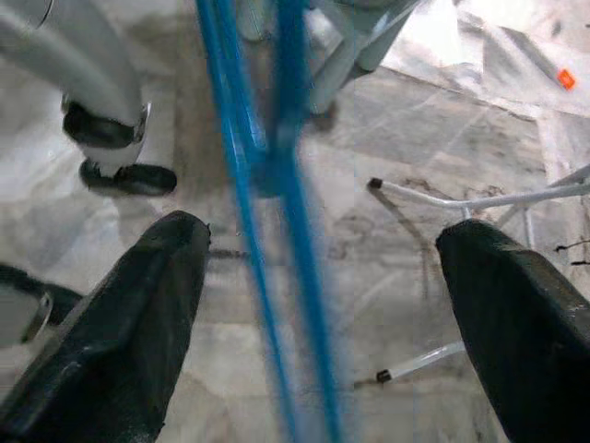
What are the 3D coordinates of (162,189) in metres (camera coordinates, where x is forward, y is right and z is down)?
(0.799, -0.279, -0.059)

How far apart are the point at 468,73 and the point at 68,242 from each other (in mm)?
1231

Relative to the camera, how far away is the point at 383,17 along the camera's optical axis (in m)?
0.796

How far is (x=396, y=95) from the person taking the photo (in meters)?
1.082

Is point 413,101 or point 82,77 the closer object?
point 82,77

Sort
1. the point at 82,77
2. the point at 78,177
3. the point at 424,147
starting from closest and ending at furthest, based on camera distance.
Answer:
the point at 82,77, the point at 78,177, the point at 424,147

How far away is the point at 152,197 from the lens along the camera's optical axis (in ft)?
2.637

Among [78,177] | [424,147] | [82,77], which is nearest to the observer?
[82,77]

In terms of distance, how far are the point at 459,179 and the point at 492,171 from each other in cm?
14.0

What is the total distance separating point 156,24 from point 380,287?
0.846m

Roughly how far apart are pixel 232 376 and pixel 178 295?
2.539 ft

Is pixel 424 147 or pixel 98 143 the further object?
pixel 424 147

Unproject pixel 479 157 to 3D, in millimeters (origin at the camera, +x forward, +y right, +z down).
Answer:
(1142, 570, -184)

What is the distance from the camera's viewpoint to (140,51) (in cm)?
88.8

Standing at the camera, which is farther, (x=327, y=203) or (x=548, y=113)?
(x=548, y=113)

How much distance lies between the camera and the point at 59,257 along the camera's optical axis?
718mm

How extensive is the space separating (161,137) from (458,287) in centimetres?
84.9

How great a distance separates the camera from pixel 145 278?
0.067m

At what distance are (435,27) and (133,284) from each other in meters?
1.387

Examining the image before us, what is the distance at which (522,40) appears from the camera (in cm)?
135.3

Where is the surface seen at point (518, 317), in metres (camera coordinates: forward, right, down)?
(0.069, 0.042, 0.018)

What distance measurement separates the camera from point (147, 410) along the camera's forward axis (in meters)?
0.067

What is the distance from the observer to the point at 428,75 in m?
1.145
